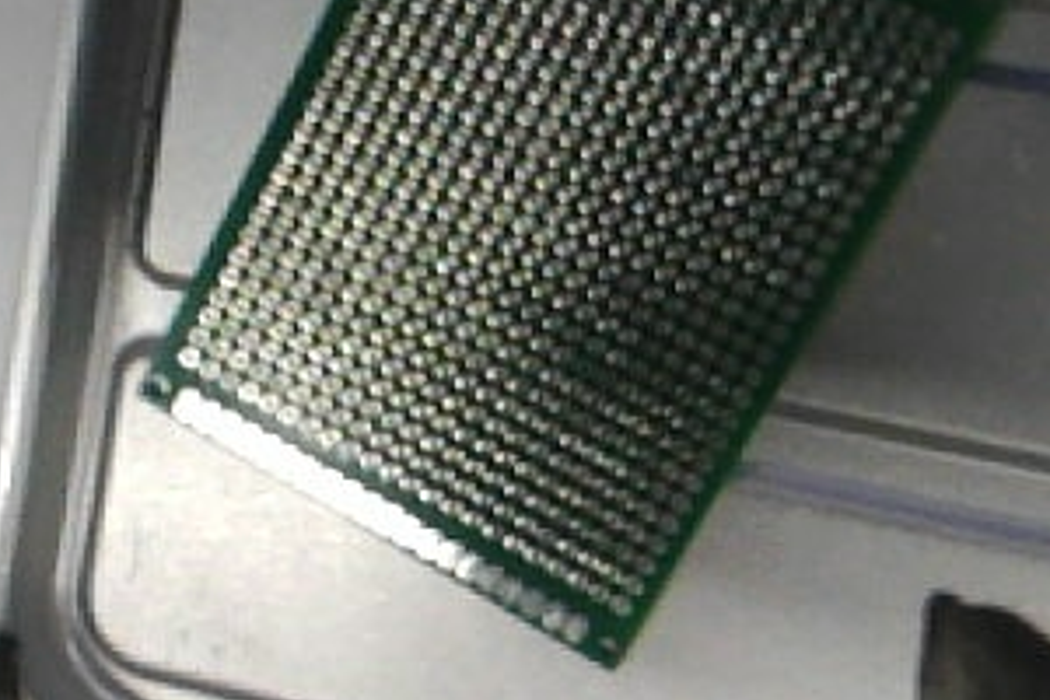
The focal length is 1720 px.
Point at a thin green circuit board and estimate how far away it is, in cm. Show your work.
Position in the image: (624, 82)
Edge pixels: (303, 66), (811, 327)
Size in pixels = sqrt((811 - 303)^2 + (327 - 66)^2) = 571 px
Actual size: about 5.9 cm
Depth = focal length * actual size / size in pixels = 1720 * 5.9 / 571 = 17.8 cm
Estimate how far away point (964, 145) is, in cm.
17.1
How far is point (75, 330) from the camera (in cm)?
19.2
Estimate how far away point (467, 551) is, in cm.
18.4
